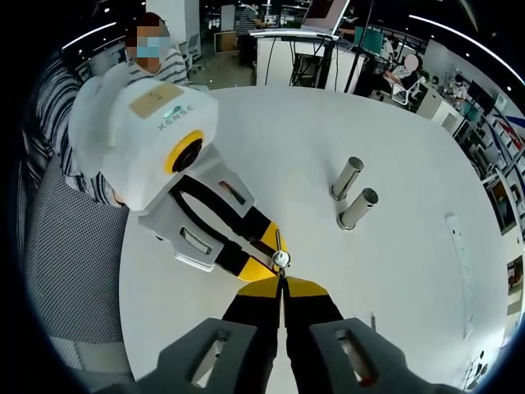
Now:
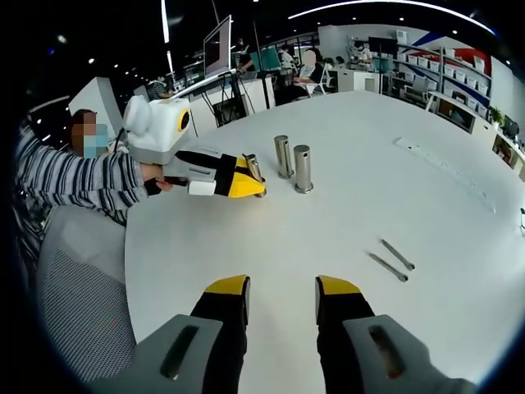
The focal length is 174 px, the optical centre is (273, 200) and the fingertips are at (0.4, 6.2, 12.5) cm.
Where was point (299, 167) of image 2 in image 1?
[355, 206]
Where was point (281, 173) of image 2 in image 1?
[334, 191]
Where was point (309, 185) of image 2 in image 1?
[352, 225]
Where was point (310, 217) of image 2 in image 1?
[333, 260]
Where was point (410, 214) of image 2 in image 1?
[408, 305]
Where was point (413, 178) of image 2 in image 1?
[435, 270]
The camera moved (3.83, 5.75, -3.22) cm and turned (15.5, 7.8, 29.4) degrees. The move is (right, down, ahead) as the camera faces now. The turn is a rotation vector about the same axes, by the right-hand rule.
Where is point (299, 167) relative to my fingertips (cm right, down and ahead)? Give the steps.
Match in image 1: (355, 206)
Lens distortion: small
With the camera's turn undone = (355, 206) rotated by (-15.5, -7.8, -29.4) degrees = (334, 216)
Parallax in y = 216 - 167 = 49 px
Pixels from centre = 216 - 200 = 16 px
Depth = (focal length * move down - pixels from centre * move ahead) / parallax = (174 * 5.75 - 16 * (-3.22)) / 49 = (1000.5 - (-51.52)) / 49 = 1052.02 / 49 = 21.5 cm
Right of the camera = (x - centre x) * depth / focal length = (299 - 273) * 21.5 / 174 = 3.2 cm
Down from the camera = (y - centre y) * depth / focal length = (167 - 200) * 21.5 / 174 = -4.1 cm
From the fingertips = (right, down, depth) - fingertips = (3.2, -4.1, 21.5) - (0.4, 6.2, 12.5) = (2.8, -10.3, 9.0) cm
If I closed now, would that point be between the fingertips? no
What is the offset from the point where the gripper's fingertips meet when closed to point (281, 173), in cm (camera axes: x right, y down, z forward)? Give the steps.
Match in image 1: (334, 191)
Lens distortion: small
With the camera's turn undone = (334, 191) rotated by (-15.5, -7.8, -29.4) degrees = (309, 214)
Parallax in y = 214 - 173 = 41 px
Pixels from centre = 214 - 200 = 14 px
Depth = (focal length * move down - pixels from centre * move ahead) / parallax = (174 * 5.75 - 14 * (-3.22)) / 41 = (1000.5 - (-45.08)) / 41 = 1045.58 / 41 = 25.5 cm
Right of the camera = (x - centre x) * depth / focal length = (281 - 273) * 25.5 / 174 = 1.2 cm
Down from the camera = (y - centre y) * depth / focal length = (173 - 200) * 25.5 / 174 = -4.0 cm
From the fingertips = (right, down, depth) - fingertips = (1.2, -4.0, 25.5) - (0.4, 6.2, 12.5) = (0.8, -10.2, 13.0) cm
If I closed now, would that point be between the fingertips? no
